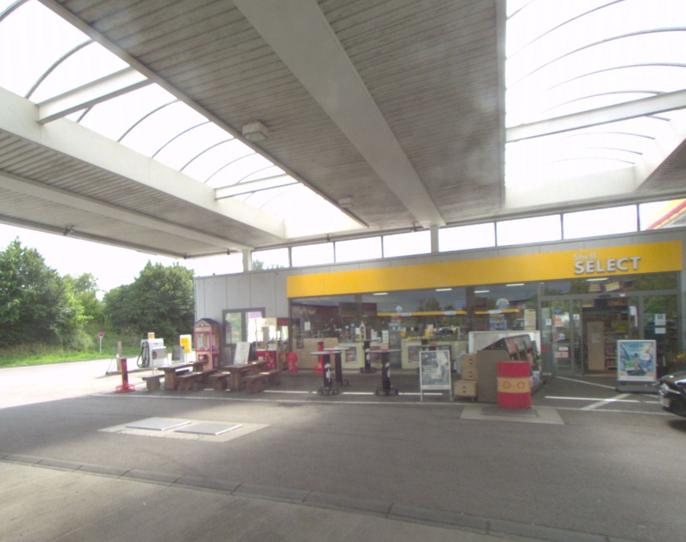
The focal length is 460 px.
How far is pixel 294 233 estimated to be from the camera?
55.3ft

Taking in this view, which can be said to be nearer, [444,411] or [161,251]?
[444,411]

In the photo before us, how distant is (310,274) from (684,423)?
465 inches

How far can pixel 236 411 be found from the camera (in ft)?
33.0

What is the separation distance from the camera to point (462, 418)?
8.90 metres

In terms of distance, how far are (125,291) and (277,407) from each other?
111ft

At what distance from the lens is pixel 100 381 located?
16829 millimetres

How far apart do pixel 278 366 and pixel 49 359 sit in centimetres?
2102

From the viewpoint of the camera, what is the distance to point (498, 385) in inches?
371

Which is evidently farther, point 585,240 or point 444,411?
point 585,240

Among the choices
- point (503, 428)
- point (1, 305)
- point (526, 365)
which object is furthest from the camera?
point (1, 305)

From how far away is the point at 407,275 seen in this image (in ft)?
52.5

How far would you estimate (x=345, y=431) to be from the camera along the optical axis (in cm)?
771

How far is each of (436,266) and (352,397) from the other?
5862 mm

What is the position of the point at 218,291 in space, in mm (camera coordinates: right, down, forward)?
(-5232, 796, 18337)

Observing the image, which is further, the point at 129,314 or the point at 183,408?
the point at 129,314

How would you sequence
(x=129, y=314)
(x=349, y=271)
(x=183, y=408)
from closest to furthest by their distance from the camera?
(x=183, y=408)
(x=349, y=271)
(x=129, y=314)

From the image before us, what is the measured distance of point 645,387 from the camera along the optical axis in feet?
36.7

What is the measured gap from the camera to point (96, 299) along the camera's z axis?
3711 centimetres

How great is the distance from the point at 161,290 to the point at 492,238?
105ft

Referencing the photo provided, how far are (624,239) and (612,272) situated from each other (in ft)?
3.05

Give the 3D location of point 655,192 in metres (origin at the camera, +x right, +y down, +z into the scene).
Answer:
(7.90, -1.90, 13.98)

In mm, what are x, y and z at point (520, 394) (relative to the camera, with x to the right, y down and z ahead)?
(3213, 2339, 9018)
